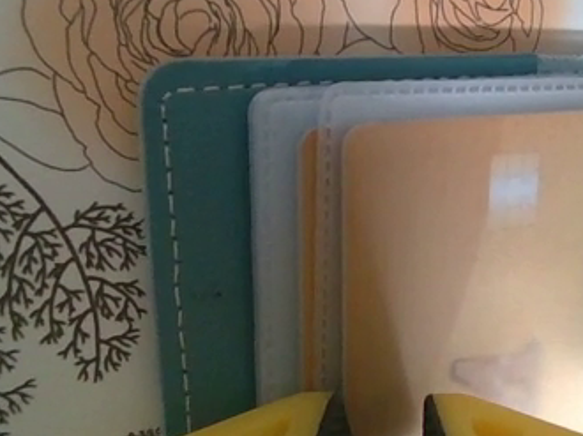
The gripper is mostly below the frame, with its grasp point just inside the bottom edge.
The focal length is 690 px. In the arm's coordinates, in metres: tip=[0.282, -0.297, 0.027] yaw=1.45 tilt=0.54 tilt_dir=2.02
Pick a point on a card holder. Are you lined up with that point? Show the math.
Card holder: at (207, 242)
Where the gripper would land: (374, 417)
Gap right in the image ≈ -0.019 m
Gap up in the image ≈ 0.026 m
Image right, in the arm's axes = (cos(yaw), sin(yaw)) = (cos(1.45), sin(1.45)) = (0.121, 0.993)
Image up, in the arm's axes = (-sin(yaw), cos(yaw)) = (-0.993, 0.121)
Move = gap right · image right + gap up · image up = -0.019 · (0.121, 0.993) + 0.026 · (-0.993, 0.121) = (-0.028, -0.016) m
New position = tip + move = (0.282, -0.297) + (-0.028, -0.016) = (0.254, -0.313) m
Length of the move = √((-0.028)² + (-0.016)²) = 0.032 m
Lined up (within 0.02 m)? 0.032 ≥ 0.02, so no
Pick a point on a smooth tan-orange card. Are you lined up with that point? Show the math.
Smooth tan-orange card: at (495, 260)
Where the gripper would land: (374, 417)
Gap right in the image ≈ 0.020 m
Gap up in the image ≈ 0.020 m
Image right, in the arm's axes = (cos(yaw), sin(yaw)) = (cos(1.45), sin(1.45)) = (0.121, 0.993)
Image up, in the arm's axes = (-sin(yaw), cos(yaw)) = (-0.993, 0.121)
Move = gap right · image right + gap up · image up = 0.020 · (0.121, 0.993) + 0.020 · (-0.993, 0.121) = (-0.017, 0.022) m
New position = tip + move = (0.282, -0.297) + (-0.017, 0.022) = (0.265, -0.275) m
Length of the move = √((-0.017)² + 0.022²) = 0.028 m
Lined up (within 0.02 m)? 0.028 ≥ 0.02, so no
